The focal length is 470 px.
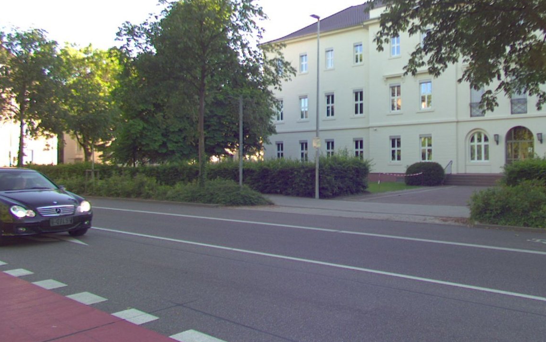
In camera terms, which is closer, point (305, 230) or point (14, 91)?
point (305, 230)

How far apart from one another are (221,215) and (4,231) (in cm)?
706

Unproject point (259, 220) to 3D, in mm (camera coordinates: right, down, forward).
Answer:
(-354, 1359, 13542)

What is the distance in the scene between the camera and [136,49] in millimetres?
21733

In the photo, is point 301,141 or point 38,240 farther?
point 301,141

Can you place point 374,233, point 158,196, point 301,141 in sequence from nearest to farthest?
1. point 374,233
2. point 158,196
3. point 301,141

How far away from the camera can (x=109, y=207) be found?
61.8 feet

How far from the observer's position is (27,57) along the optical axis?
97.9 feet

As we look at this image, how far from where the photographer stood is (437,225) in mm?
12454

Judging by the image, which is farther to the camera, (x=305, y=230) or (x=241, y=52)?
(x=241, y=52)

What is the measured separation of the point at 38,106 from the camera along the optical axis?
1156 inches

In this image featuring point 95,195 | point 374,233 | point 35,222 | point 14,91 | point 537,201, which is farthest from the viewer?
point 14,91

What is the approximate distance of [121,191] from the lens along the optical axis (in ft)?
75.6

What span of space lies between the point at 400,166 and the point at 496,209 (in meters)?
25.0

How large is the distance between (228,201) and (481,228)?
994cm

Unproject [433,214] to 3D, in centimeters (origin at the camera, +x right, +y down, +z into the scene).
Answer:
(543, 140, 1571)

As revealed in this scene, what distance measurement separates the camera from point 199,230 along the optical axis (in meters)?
11.1

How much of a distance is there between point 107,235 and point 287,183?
14.4 m

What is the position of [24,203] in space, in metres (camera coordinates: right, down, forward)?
(-4.81, 0.59, 9.59)

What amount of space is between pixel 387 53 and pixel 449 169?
1041cm

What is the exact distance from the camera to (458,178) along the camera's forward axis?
1220 inches

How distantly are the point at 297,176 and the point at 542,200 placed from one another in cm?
1296

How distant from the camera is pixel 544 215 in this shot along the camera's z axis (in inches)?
438
